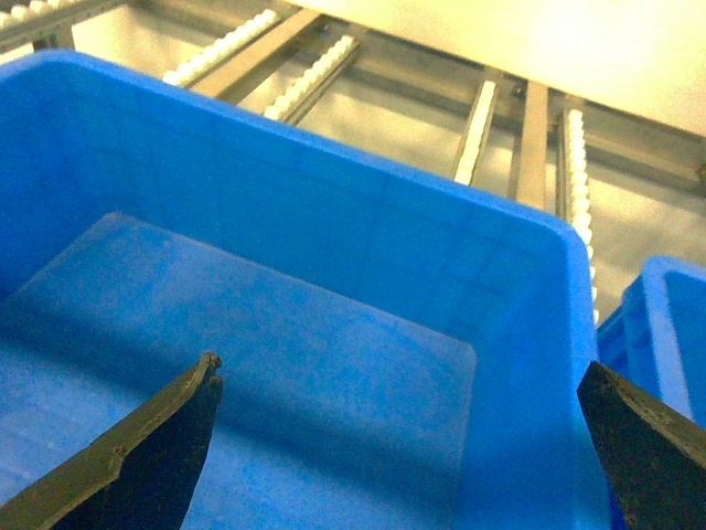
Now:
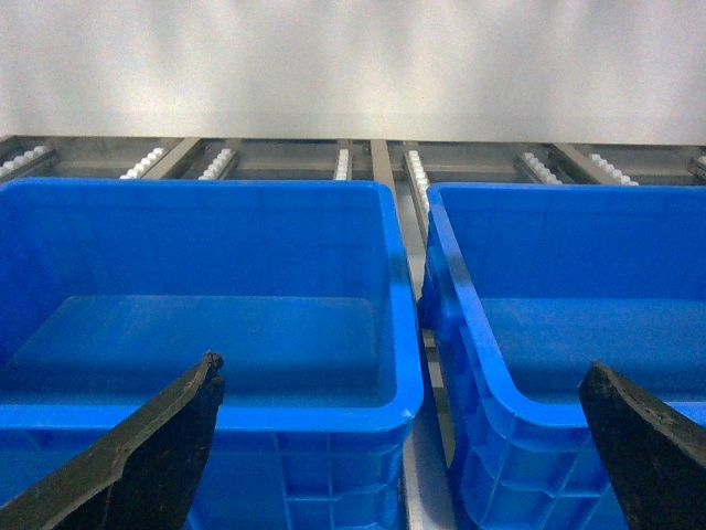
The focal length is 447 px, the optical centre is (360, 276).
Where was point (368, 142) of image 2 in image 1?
[525, 83]
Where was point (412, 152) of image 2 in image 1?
[574, 113]
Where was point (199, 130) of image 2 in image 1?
[321, 2]
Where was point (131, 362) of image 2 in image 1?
[156, 343]
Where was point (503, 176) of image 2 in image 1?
[681, 181]
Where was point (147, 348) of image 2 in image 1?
[180, 327]
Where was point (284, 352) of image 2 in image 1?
[346, 398]
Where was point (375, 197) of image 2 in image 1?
[558, 247]
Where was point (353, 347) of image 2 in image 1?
[438, 423]
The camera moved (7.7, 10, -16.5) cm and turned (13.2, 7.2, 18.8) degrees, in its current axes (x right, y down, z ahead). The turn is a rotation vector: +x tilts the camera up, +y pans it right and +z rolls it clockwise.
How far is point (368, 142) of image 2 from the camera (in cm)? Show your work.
Same point in image 1: (525, 83)
Lens distortion: small
Without the rotation = (525, 83) rotated by (-13.2, -7.2, -18.8) degrees = (407, 169)
Disparity in x = 407 − 368 = 39 px
Pixels from centre = 407 − 360 = 47 px
Depth = (focal length × move right − pixels from centre × move ahead) ÷ disparity = (447 × 7.7 − 47 × (-16.5)) ÷ 39 = (3441.9 − (-775.5)) ÷ 39 = 4217.4 ÷ 39 = 108.1 cm
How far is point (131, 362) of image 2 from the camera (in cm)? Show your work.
Same point in image 1: (156, 343)
Lens distortion: small
Without the rotation = (156, 343) rotated by (-13.2, -7.2, -18.8) degrees = (120, 546)
Disparity in y = 546 − 362 = 184 px
Pixels from centre = 546 − 276 = 270 px
Depth = (focal length × move down − pixels from centre × move ahead) ÷ disparity = (447 × 10 − 270 × (-16.5)) ÷ 184 = (4470 − (-4455)) ÷ 184 = 8925 ÷ 184 = 48.5 cm
